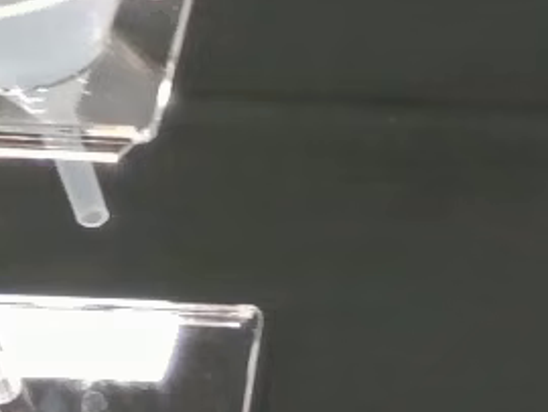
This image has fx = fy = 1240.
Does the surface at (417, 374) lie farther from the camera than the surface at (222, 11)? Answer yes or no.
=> No.
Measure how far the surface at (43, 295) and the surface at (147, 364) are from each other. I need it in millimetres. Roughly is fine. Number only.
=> 64
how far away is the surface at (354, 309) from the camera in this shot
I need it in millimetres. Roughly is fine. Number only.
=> 533
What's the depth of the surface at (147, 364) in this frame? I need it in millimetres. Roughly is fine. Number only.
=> 520
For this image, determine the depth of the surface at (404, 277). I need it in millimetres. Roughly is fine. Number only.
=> 543
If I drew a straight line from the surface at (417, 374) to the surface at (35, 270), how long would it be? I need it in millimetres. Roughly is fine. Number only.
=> 178
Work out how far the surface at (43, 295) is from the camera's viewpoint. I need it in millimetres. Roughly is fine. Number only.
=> 554
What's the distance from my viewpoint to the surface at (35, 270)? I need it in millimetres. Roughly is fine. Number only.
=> 564
